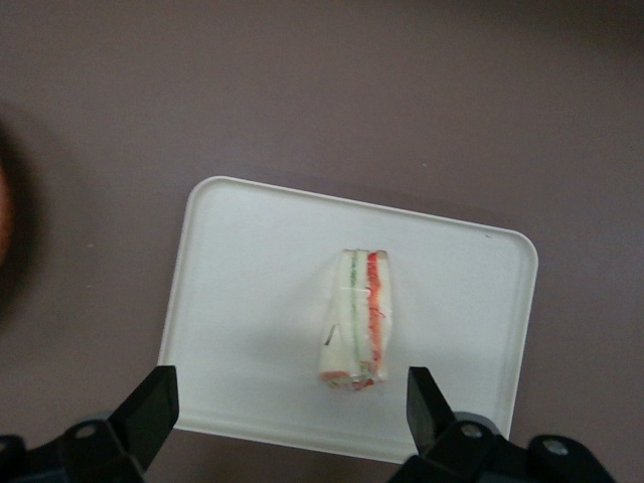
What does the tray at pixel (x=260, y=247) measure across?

26.8 cm

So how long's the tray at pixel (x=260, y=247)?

38.4 cm

